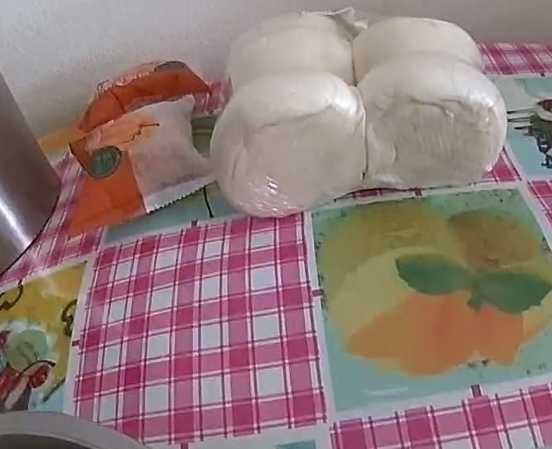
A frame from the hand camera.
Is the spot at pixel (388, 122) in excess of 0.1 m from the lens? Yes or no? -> Yes
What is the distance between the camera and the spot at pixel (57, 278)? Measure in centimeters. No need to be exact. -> 28 cm
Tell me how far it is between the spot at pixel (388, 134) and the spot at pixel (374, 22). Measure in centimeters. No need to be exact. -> 9 cm
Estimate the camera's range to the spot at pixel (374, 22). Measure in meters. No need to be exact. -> 0.28 m
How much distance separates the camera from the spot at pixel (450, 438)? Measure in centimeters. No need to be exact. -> 17 cm
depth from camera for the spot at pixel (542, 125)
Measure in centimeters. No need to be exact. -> 29 cm
